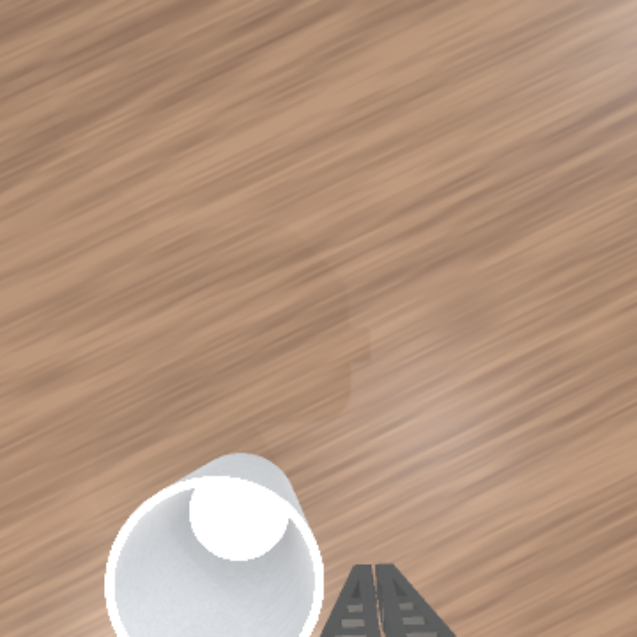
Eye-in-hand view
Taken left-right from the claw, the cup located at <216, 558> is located 6.3 centimetres to the left.
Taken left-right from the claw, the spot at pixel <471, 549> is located 5.5 centimetres to the right.
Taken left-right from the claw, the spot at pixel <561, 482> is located 9.8 centimetres to the right.
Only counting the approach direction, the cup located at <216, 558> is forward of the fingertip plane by 10.6 centimetres.
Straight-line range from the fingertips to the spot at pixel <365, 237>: 15.8 centimetres.
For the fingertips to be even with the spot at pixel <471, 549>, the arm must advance 11.6 centimetres.
